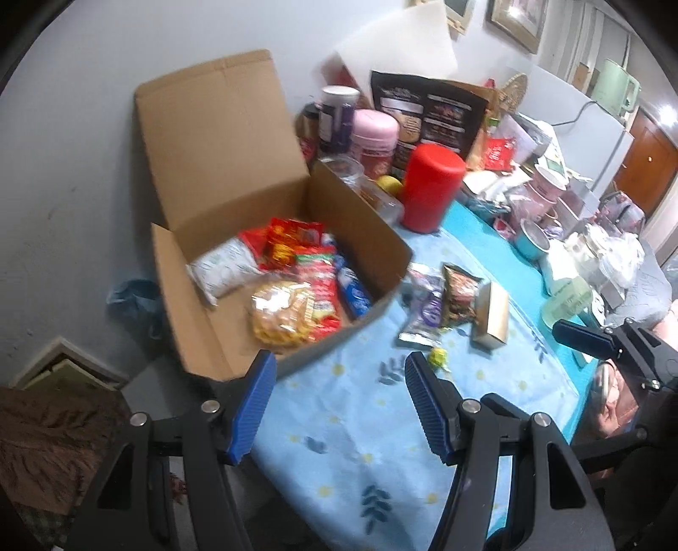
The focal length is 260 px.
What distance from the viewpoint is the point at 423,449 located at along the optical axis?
0.27m

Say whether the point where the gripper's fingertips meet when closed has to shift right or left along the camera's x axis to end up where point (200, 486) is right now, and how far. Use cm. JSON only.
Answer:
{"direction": "left", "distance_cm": 3.2}

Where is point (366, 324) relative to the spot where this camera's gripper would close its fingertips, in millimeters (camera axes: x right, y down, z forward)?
(38, 17, 214)

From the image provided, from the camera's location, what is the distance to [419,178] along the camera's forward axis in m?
0.39

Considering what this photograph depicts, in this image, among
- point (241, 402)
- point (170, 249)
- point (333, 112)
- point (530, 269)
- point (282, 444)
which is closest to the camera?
point (241, 402)

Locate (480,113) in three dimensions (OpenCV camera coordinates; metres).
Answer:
(0.267, -0.324, 0.355)

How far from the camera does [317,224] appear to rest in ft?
1.18

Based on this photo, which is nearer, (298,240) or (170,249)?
(170,249)

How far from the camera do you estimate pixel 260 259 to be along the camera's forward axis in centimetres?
36.7

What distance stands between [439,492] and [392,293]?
26.3 cm

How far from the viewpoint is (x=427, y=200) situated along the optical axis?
0.41 m

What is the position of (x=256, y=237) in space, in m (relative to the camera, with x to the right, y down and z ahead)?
(-0.125, -0.073, 0.379)

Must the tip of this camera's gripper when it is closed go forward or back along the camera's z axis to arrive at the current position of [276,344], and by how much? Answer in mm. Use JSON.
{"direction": "forward", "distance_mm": 183}

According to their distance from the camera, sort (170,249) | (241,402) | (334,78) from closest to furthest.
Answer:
(241,402), (170,249), (334,78)

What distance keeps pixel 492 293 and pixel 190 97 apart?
54.7 cm

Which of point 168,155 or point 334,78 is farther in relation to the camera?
point 334,78

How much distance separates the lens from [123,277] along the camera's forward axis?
1.402ft

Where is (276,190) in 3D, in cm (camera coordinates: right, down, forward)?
(-9.6, -14.7, 37.4)

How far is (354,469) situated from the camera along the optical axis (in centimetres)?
24.9

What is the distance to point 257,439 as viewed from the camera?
0.852 feet

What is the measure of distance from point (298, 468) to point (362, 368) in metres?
0.15

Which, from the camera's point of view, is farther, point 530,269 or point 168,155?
point 530,269

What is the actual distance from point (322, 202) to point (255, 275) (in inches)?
6.04

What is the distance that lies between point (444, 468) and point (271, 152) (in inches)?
19.66

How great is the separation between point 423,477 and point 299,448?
15.6 centimetres

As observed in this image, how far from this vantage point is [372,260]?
0.35 meters

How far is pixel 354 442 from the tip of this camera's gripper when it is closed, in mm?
206
